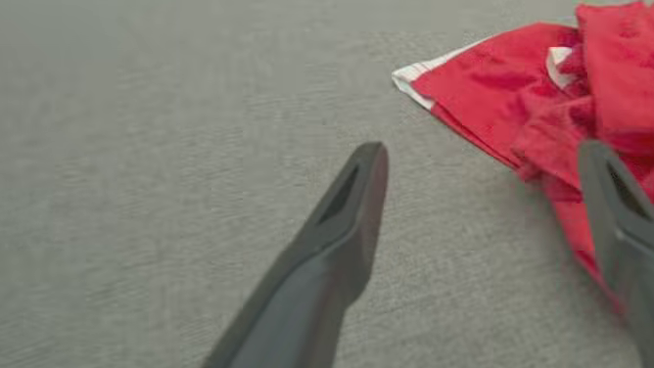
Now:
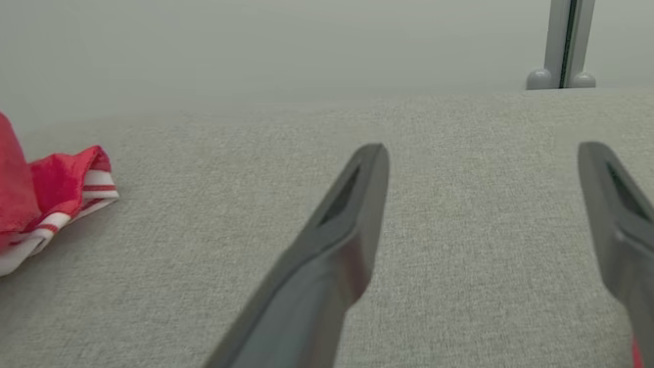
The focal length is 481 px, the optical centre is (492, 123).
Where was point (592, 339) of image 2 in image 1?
hidden
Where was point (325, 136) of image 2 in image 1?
[51, 31]
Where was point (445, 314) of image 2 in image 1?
[181, 203]
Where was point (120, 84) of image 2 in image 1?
out of view
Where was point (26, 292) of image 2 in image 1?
out of view
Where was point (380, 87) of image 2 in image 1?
out of view
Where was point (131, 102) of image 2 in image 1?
out of view
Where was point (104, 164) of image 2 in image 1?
out of view
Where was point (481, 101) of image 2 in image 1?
out of view
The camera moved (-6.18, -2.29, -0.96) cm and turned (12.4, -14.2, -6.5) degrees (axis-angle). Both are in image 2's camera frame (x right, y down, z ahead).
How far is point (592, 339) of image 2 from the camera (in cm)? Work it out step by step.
Same point in image 1: hidden, so can't triangulate
Estimated depth ≈ 21.2 cm
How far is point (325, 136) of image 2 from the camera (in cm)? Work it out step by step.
Same point in image 1: (51, 31)
Lens distortion: too large to triangulate
Estimated depth ≈ 35.6 cm
